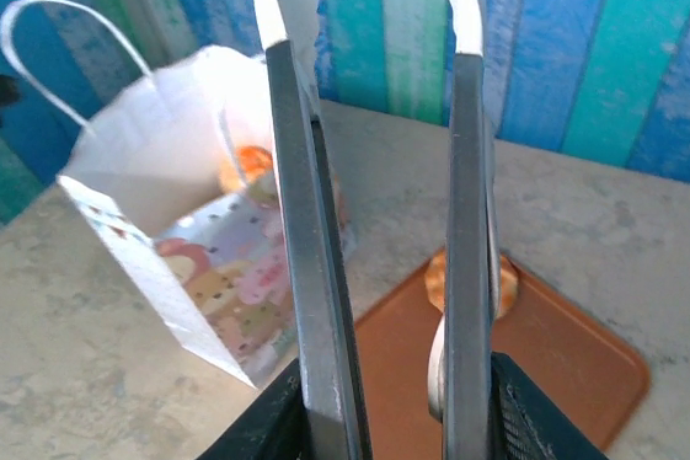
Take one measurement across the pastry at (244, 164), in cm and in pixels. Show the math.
Physical size ≈ 6.0 cm
Opposite edges: (219, 182), (266, 151)
Size in the image = √((266 − 219)² + (182 − 151)²) = 56 px
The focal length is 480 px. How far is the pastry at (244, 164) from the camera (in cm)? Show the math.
Distance from the camera = focal length × physical size ÷ size in the image = 480 × 6.0 ÷ 56 = 51.4 cm
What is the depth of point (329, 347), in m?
0.079
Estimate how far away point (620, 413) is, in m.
0.473
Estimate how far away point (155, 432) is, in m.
0.491
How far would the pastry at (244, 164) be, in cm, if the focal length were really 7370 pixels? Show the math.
Distance from the camera = focal length × physical size ÷ size in the image = 7370 × 6.0 ÷ 56 = 789.6 cm
